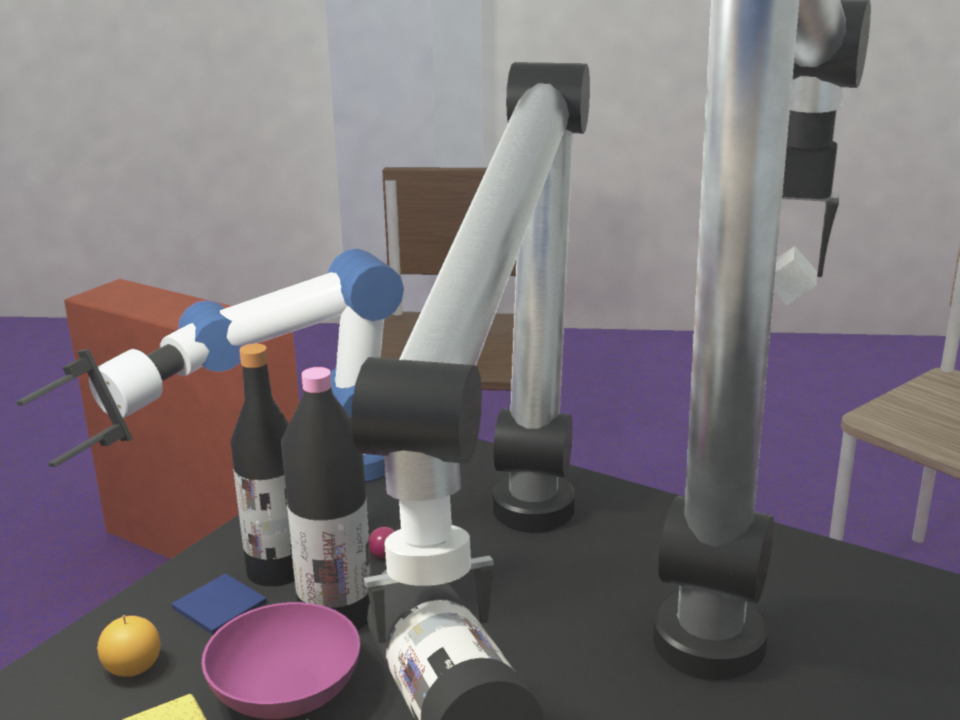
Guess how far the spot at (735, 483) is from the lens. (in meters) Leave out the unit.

1.09

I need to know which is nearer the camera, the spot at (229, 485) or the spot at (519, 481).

spot at (519, 481)

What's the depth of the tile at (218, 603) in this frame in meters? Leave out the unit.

1.30

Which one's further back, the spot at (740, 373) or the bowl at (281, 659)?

bowl at (281, 659)

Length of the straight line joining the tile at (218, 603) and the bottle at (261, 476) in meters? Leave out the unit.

0.16

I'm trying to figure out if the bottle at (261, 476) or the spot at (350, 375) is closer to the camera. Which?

bottle at (261, 476)

